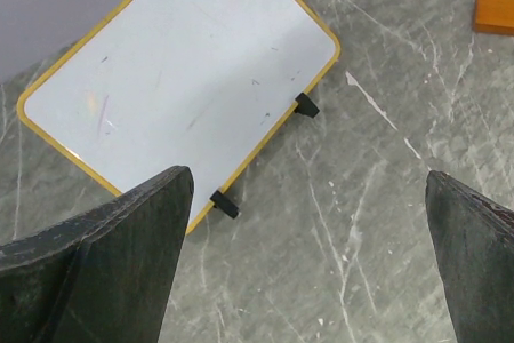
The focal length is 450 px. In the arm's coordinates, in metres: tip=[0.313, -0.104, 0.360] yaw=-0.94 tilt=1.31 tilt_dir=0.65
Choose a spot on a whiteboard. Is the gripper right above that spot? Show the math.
Whiteboard: pixel (194, 70)
Where the gripper would land: (348, 285)
Offset right in the picture: about -0.157 m
Offset up in the picture: about 0.210 m
Picture right, in the arm's axes = (cos(yaw), sin(yaw)) = (cos(-0.94), sin(-0.94)) = (0.590, -0.808)
Picture up, in the arm's axes = (-sin(yaw), cos(yaw)) = (0.808, 0.590)
Move = offset right * picture right + offset up * picture up = -0.157 * (0.590, -0.808) + 0.210 * (0.808, 0.590) = (0.077, 0.251) m
Target = tip + move = (0.313, -0.104) + (0.077, 0.251) = (0.390, 0.147) m
Distance to move = sqrt(0.077^2 + 0.251^2) = 0.263 m
Lined up (within 0.02 m)? 0.263 >= 0.02, so no
